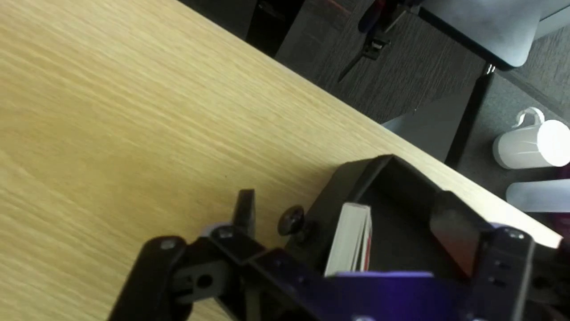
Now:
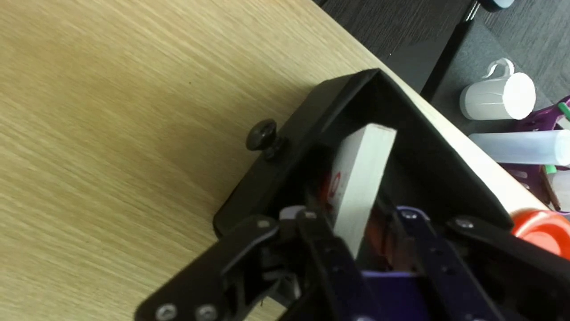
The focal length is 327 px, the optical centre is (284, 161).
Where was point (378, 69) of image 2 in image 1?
[392, 155]
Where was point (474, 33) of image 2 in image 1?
[495, 85]
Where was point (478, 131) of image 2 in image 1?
[520, 180]
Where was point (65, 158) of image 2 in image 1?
[122, 254]
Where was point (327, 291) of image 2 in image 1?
on the gripper
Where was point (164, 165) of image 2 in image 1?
hidden
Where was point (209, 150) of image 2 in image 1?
hidden
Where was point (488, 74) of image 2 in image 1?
[518, 123]
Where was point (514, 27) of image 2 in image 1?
[543, 67]
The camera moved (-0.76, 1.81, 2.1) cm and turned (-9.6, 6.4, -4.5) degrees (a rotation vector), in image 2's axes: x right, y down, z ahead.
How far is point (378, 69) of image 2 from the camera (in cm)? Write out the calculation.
Same point in image 1: (392, 155)
Lens distortion: small
Corrected for the turn = (392, 155) rotated by (9.6, -6.4, 4.5) degrees = (356, 108)
Shift in y = 108 - 69 = 39 px
Pixels from centre = 108 - 161 = -53 px
Depth = (focal length × move down - pixels from centre × move ahead) / shift = (327 × 1.81 - (-53) × 2.1) / 39 = (591.87 - (-111.3)) / 39 = 703.17 / 39 = 18.0 cm
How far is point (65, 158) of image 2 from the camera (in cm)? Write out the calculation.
Same point in image 1: (122, 254)
Lens distortion: small
Corrected for the turn = (122, 254) rotated by (9.6, -6.4, 4.5) degrees = (75, 186)
Shift in y = 186 - 158 = 28 px
Pixels from centre = 186 - 161 = 25 px
Depth = (focal length × move down - pixels from centre × move ahead) / shift = (327 × 1.81 - 25 × 2.1) / 28 = (591.87 - 52.5) / 28 = 539.37 / 28 = 19.3 cm
